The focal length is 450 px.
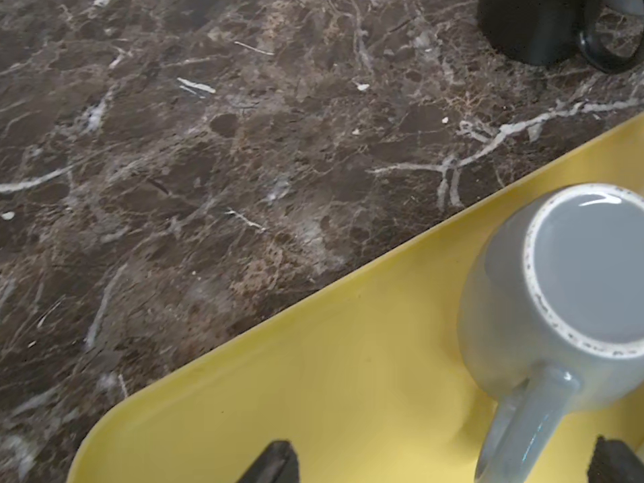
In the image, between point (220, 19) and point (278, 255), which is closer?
point (278, 255)

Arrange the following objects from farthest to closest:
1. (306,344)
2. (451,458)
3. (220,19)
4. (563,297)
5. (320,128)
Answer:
(220,19)
(320,128)
(306,344)
(451,458)
(563,297)

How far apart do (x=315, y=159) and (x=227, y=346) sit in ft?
0.351

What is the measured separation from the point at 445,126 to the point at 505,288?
15.1 cm

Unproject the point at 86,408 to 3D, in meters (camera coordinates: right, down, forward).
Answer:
(-0.106, 0.073, 0.258)

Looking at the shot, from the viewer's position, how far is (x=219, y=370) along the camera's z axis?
0.241m

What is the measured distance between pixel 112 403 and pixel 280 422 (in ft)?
0.273

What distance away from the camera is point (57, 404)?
0.262 meters

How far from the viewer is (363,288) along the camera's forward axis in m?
0.239

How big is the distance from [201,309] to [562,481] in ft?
0.637

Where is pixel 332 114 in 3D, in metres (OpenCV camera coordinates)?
(0.008, -0.073, 0.283)

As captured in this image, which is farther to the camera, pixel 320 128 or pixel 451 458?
pixel 320 128

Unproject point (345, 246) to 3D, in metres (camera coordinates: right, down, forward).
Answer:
(0.015, 0.002, 0.254)

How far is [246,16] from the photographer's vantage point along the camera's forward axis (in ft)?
1.058

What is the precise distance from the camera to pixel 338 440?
22.1 cm

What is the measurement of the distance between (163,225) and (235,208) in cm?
3.9

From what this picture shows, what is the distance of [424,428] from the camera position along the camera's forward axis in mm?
213

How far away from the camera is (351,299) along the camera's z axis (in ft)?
0.785

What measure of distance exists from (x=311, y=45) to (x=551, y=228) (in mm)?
225

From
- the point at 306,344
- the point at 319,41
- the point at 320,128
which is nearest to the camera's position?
the point at 306,344

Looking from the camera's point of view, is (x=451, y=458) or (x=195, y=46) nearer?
(x=451, y=458)

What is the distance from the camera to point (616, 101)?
0.802 ft

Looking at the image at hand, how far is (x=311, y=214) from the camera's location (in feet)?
0.868
